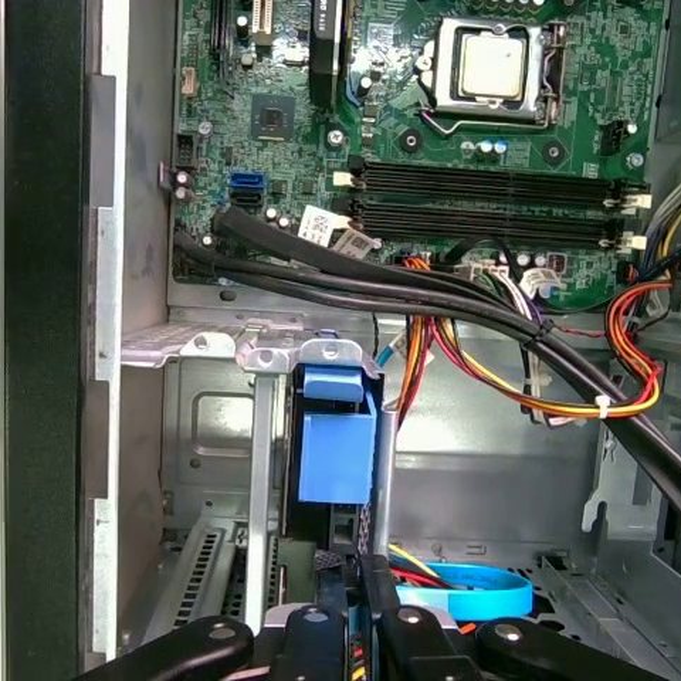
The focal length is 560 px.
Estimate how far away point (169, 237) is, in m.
0.293
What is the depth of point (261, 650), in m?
0.105
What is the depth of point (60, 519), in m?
0.144
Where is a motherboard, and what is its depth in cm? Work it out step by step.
Pixel: (440, 131)
Edge pixels: (177, 130), (646, 155)
Size in pixels = √((646 - 177)² + (155 - 130)²) = 470 px
Physical size ≈ 24.5 cm
Depth = focal length × physical size / size in pixels = 560 × 24.5 / 470 = 29.2 cm
